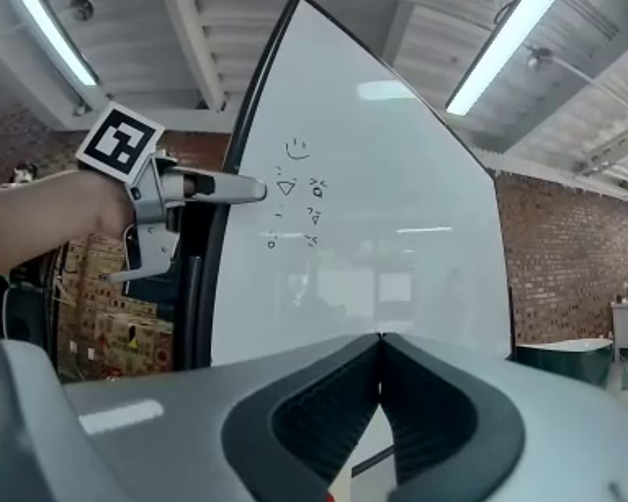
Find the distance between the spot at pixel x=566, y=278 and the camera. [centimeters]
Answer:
151.3 centimeters.
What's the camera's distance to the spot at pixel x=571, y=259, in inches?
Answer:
Approximately 60.3 inches.
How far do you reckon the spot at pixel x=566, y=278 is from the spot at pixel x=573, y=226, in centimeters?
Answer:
~59.3 centimeters
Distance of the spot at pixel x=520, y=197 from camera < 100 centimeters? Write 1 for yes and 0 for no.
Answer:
0
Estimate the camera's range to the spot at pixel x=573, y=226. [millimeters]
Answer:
That's 1578 millimeters.
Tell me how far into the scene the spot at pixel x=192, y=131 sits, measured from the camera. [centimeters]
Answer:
Around 197.6 centimeters.
